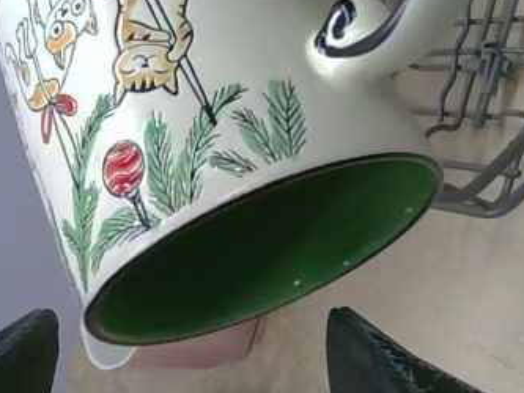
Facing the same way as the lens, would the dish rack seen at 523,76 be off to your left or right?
right
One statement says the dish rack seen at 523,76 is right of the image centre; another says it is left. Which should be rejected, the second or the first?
the second
